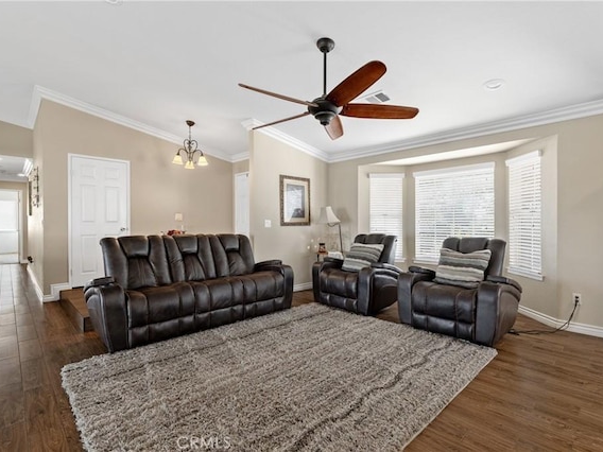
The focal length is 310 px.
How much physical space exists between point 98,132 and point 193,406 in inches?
196

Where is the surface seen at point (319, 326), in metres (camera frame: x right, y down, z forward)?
(0.19, 1.12, 3.46)

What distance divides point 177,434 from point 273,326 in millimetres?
1789

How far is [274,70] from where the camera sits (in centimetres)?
321

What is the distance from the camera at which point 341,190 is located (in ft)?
19.6

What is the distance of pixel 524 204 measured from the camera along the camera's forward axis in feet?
13.8

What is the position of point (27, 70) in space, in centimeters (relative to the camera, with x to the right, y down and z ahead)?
(-350, -198, 381)

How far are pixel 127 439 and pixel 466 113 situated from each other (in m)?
4.51

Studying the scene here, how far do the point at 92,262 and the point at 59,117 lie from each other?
7.65 ft

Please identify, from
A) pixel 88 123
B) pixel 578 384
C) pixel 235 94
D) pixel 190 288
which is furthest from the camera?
pixel 88 123

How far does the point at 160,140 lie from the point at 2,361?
14.5 ft

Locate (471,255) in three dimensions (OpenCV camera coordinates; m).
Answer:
(1.91, 0.33, 3.53)

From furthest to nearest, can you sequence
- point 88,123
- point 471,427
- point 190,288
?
point 88,123
point 190,288
point 471,427

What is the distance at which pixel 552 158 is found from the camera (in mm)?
3742

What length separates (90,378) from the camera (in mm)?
2226

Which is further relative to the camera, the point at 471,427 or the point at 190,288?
the point at 190,288

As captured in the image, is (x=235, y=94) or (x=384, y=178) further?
(x=384, y=178)

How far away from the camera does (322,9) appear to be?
91.4 inches

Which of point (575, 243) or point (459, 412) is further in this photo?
point (575, 243)

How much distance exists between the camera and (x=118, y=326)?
2.66m

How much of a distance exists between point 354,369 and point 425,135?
3.70m

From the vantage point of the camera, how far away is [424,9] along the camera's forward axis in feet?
7.36

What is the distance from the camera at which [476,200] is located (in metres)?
4.87
